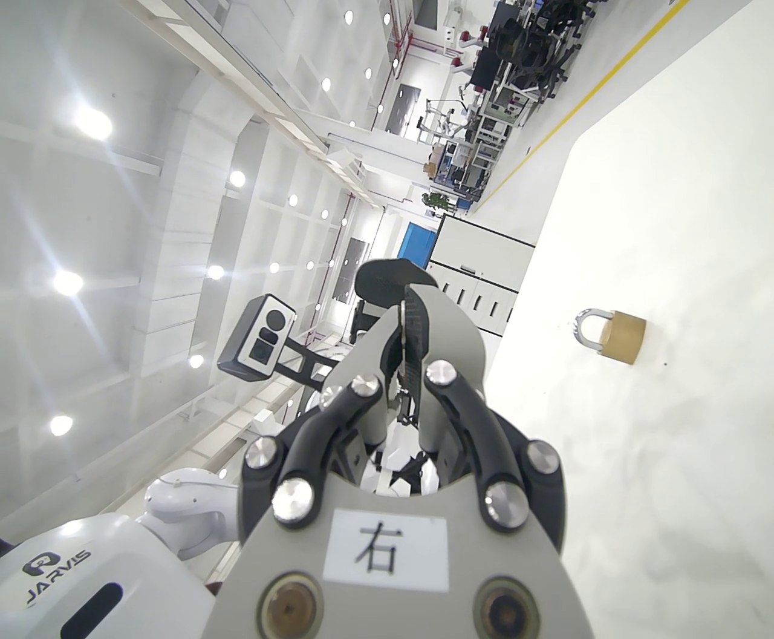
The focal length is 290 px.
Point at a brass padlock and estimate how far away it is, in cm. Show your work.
Pixel: (619, 342)
Endpoints: (601, 354), (614, 311)
Span in pixels = √((614 − 601)² + (354 − 311)²) = 45 px
True span ≈ 4.1 cm
Distance = focal length × true span ÷ span in pixels = 290 × 4.1 ÷ 45 = 26.4 cm
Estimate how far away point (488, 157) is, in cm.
536.3
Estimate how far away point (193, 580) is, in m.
0.341
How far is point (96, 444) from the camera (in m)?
2.921
